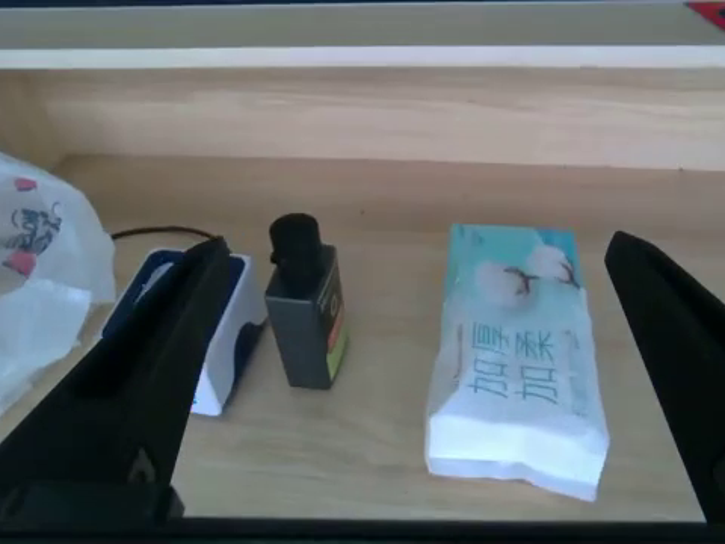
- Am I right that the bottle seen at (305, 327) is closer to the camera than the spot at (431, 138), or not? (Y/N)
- Y
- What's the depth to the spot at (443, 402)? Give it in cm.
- 31.3 centimeters
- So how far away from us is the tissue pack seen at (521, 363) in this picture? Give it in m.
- 0.327 meters
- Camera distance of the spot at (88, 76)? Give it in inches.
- 24.7 inches
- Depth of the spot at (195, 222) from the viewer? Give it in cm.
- 58.0 centimeters
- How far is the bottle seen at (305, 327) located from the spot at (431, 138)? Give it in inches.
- 14.1 inches
